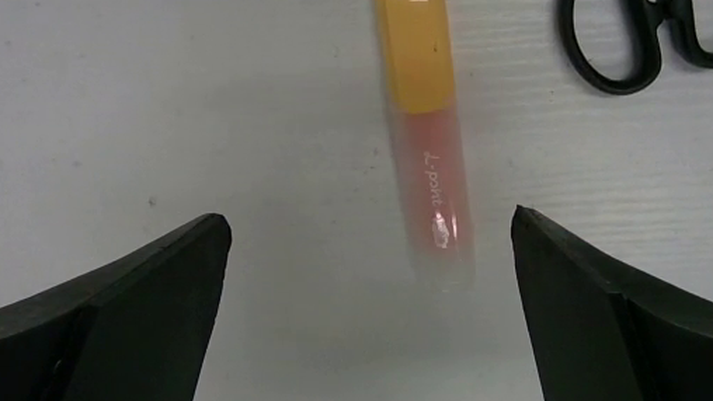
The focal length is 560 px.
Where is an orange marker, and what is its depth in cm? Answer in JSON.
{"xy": [411, 14], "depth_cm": 18.2}
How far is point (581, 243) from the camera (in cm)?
11.4
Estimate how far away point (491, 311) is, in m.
0.23
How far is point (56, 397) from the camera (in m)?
0.07
